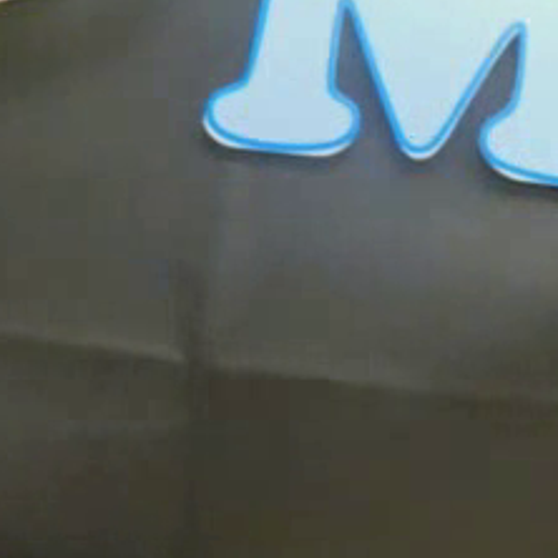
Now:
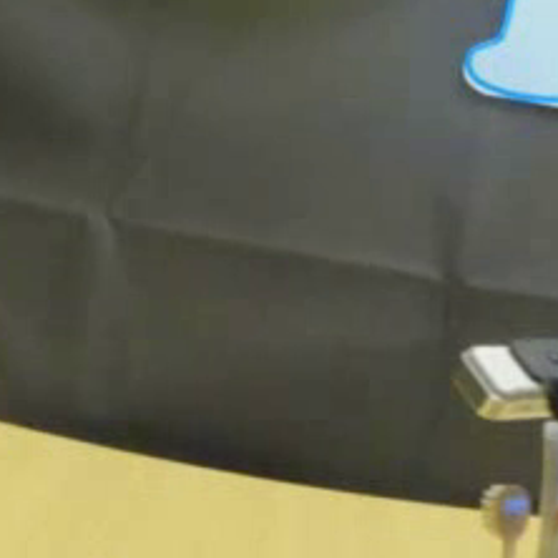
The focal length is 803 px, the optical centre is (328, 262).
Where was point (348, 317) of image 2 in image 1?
[85, 405]
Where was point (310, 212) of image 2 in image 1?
[35, 287]
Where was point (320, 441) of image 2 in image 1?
[71, 545]
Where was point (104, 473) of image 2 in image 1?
out of view
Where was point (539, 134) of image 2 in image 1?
[292, 187]
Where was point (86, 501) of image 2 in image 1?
out of view
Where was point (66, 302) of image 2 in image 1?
out of view
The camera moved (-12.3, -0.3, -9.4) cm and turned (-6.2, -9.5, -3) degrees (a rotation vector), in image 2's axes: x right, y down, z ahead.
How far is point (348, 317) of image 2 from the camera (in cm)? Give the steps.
Match in image 1: (85, 405)
Lens distortion: too large to triangulate
Depth by eye ~ 80.1 cm
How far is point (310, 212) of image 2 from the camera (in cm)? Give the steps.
Match in image 1: (35, 287)
Lens distortion: too large to triangulate
Depth by eye ~ 79.3 cm
